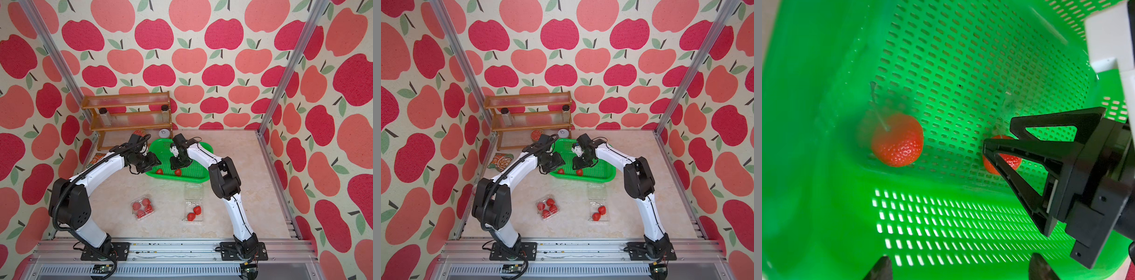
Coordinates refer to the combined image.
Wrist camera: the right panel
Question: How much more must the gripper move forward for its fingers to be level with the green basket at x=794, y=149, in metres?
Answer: ~0.014 metres

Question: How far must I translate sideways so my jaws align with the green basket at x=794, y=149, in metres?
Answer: 0.063 metres left

